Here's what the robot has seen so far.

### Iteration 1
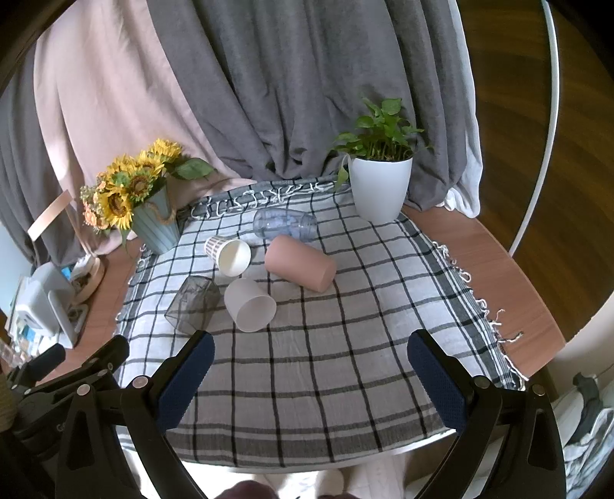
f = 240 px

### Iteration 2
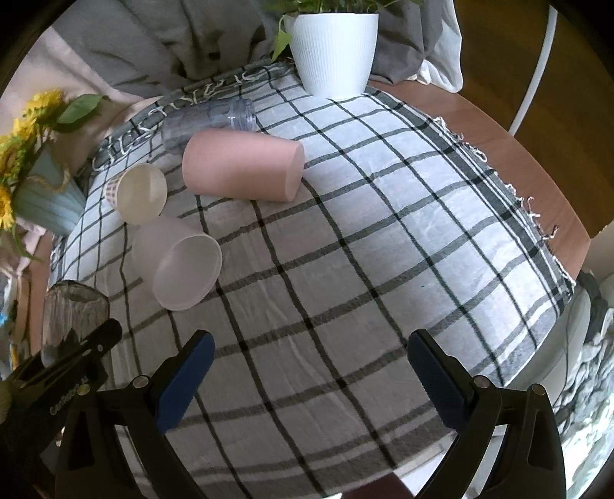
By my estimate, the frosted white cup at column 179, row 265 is 0.169 m from the camera.
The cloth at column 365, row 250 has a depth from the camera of 0.201 m.
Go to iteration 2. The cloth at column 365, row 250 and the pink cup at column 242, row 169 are 0.127 m apart.

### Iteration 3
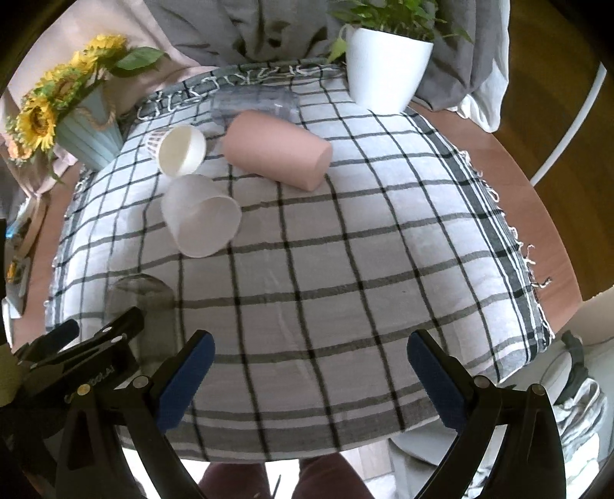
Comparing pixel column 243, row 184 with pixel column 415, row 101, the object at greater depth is pixel column 415, row 101.
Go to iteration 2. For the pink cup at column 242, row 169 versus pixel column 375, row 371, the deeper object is the pink cup at column 242, row 169.
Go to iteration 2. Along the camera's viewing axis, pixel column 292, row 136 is 0.273 m out.
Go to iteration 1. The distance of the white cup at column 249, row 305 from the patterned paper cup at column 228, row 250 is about 0.140 m.
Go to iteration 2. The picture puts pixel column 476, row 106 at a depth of 0.310 m.
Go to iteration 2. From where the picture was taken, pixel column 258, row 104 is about 0.320 m away.
